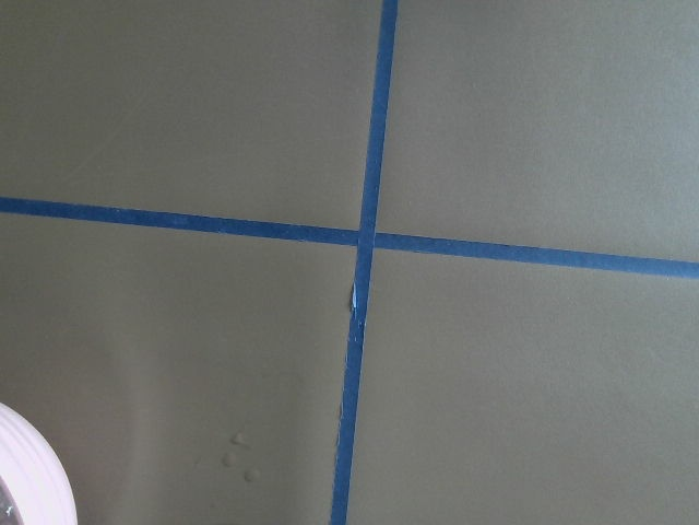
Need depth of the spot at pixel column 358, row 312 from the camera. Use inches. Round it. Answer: 13 in.
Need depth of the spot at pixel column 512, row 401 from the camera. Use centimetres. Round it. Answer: 32 cm.
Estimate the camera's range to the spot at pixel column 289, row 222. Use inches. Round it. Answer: 13 in.
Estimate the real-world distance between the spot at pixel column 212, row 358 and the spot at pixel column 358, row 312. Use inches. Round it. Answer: 4 in.
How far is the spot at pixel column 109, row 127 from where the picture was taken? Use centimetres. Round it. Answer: 33 cm.
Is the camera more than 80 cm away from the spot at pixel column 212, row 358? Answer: Nope.
